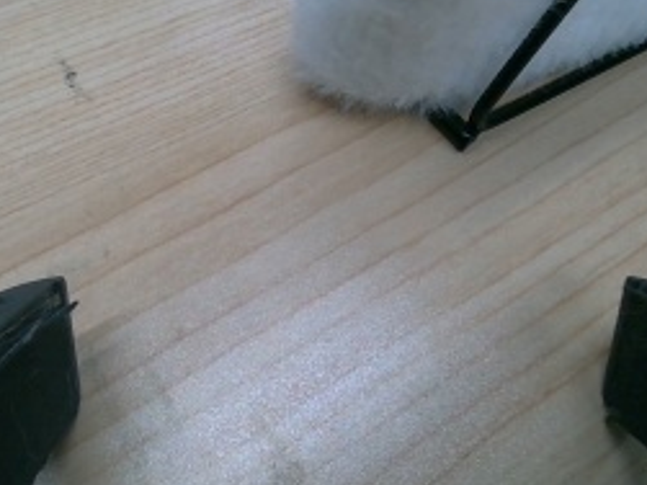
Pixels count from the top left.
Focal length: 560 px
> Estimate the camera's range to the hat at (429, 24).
4.1 inches
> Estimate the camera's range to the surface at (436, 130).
5.0 inches
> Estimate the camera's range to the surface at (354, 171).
4.8 inches
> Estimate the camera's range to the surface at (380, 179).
4.7 inches
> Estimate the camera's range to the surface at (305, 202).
4.6 inches
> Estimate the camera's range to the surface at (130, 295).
4.1 inches
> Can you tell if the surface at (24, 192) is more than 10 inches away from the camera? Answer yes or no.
No
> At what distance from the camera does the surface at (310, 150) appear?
4.8 inches
